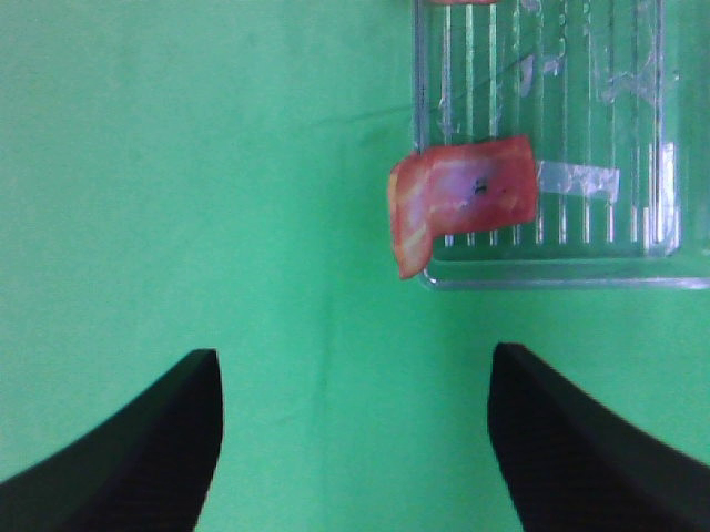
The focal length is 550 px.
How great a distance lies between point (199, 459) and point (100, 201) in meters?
0.224

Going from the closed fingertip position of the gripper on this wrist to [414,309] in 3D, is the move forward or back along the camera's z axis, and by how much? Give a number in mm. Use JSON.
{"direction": "forward", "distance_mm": 159}

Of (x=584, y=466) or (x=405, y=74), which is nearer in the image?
(x=584, y=466)

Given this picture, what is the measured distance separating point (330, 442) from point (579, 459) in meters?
0.224

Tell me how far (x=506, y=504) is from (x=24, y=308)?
27.3cm

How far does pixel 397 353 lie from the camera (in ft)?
0.922

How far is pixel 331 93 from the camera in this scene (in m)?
0.277

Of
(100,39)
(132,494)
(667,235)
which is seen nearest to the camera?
(132,494)

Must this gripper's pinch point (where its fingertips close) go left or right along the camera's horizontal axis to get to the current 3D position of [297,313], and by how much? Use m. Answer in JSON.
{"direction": "left", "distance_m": 0.029}

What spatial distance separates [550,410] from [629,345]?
0.210 metres

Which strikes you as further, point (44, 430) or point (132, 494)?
point (44, 430)

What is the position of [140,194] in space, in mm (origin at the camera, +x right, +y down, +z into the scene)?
(-112, -25, 289)

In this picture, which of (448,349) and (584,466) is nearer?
(584,466)

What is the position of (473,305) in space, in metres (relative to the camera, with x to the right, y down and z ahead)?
(0.061, 0.032, 0.277)

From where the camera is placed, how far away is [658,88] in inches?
10.28

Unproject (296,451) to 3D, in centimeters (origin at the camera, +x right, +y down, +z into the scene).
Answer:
(-3.0, 11.0, 28.9)

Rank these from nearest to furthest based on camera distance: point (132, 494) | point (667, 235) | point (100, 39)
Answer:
point (132, 494) → point (667, 235) → point (100, 39)

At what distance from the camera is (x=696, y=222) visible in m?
0.264

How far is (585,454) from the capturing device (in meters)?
0.078

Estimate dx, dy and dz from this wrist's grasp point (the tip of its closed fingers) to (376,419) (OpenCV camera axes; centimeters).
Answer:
(1.2, 6.0, 16.3)

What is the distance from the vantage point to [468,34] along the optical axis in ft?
0.882

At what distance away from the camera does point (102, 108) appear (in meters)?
0.289

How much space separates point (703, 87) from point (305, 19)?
0.189 meters

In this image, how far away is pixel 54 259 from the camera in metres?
0.295

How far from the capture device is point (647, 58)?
261mm

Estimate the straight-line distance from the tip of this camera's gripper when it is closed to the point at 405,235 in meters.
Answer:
0.085

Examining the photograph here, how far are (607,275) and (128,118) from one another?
0.255m
